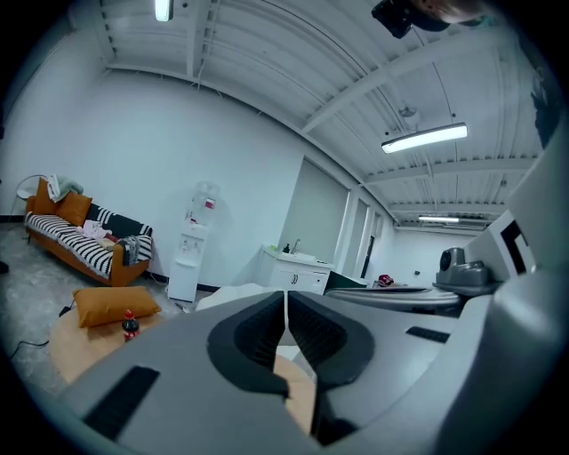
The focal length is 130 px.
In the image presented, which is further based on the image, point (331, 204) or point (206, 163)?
point (331, 204)

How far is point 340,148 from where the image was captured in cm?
219.1

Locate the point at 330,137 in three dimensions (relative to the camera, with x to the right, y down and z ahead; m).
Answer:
(0.796, -1.546, 1.992)

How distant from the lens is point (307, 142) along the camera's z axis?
6.979 feet

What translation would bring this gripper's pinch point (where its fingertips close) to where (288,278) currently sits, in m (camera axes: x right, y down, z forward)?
(0.047, 0.560, 1.431)

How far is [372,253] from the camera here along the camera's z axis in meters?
3.674

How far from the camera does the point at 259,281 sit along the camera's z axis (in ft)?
5.349

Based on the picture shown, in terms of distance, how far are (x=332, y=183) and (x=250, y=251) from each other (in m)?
2.077

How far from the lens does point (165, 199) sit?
124.4 cm

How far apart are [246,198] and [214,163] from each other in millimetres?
613

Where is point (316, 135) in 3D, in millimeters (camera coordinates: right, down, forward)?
(554, -1540, 1968)

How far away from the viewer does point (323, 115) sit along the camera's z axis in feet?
4.749

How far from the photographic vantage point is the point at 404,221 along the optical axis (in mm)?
3763

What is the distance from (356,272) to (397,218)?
246.7 centimetres

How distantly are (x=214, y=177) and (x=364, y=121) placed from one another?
2.178 metres

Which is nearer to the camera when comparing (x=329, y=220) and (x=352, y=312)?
(x=352, y=312)

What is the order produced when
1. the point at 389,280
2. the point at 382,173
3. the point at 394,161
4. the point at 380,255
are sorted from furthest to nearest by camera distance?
1. the point at 380,255
2. the point at 389,280
3. the point at 382,173
4. the point at 394,161

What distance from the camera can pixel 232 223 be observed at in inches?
64.94

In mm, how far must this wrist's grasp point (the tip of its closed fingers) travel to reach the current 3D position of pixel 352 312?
57

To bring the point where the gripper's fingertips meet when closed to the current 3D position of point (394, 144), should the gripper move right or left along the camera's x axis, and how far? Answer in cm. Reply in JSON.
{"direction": "right", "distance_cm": 141.4}

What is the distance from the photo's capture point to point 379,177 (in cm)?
241.1

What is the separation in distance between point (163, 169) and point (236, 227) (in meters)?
1.152

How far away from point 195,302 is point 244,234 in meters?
1.003

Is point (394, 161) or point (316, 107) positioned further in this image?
point (394, 161)

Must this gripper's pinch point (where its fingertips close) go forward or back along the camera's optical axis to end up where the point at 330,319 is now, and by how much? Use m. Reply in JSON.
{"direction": "back", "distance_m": 0.050}

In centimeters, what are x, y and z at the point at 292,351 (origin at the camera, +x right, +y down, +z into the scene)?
(4.9, 75.1, 63.9)

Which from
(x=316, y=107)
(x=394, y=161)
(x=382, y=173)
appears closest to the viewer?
(x=316, y=107)
